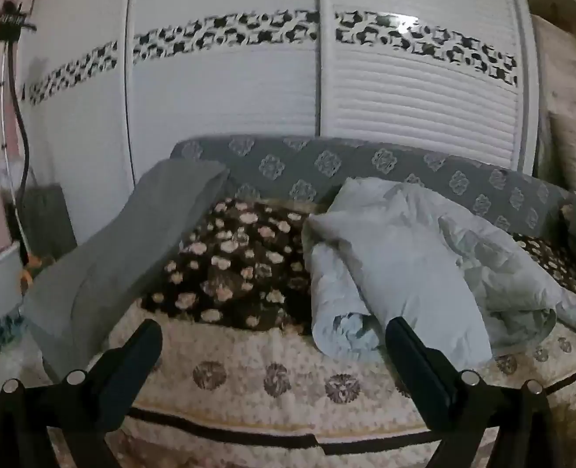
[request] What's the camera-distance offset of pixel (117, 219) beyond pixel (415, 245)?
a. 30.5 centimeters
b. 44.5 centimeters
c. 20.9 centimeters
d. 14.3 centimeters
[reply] c
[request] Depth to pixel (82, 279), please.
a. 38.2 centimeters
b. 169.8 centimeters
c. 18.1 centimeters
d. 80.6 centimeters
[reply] a
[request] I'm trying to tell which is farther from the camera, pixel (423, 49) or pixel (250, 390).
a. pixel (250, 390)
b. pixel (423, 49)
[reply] b
